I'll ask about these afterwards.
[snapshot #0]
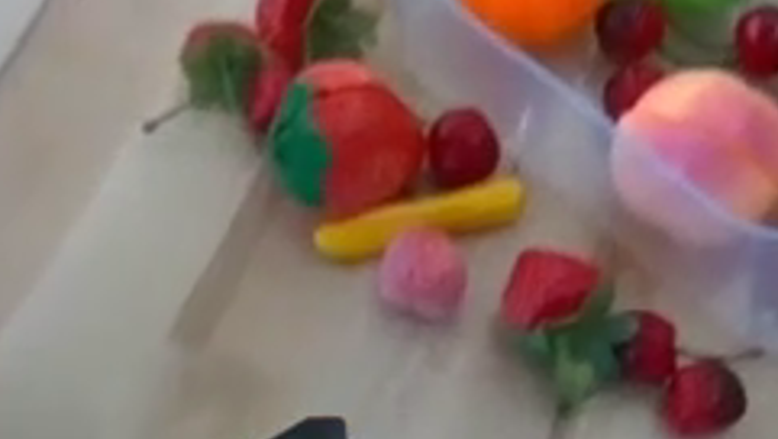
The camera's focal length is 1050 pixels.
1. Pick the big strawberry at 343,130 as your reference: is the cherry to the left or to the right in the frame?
Right
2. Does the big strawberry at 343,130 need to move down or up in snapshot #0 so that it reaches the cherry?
Up
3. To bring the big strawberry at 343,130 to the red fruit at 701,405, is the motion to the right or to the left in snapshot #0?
Right
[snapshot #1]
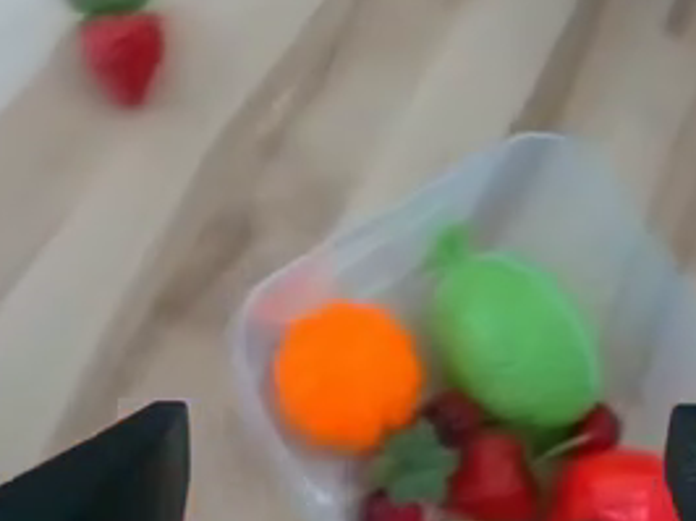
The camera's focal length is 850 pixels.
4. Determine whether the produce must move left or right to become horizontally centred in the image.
Left
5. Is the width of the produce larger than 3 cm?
Yes
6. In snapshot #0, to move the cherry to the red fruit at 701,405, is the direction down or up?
Down
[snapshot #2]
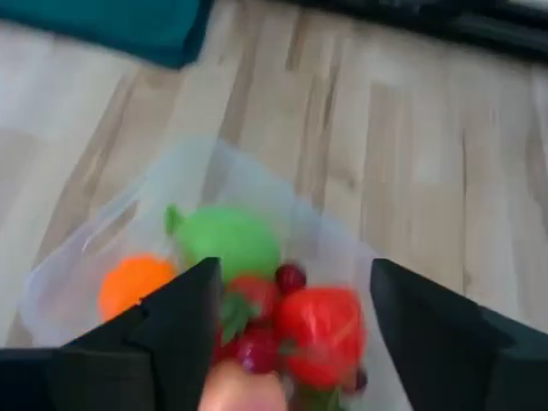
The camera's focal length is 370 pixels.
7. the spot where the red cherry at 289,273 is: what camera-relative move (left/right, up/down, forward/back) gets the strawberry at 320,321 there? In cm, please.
Left: 1.5 cm, up: 2.1 cm, forward: 3.7 cm
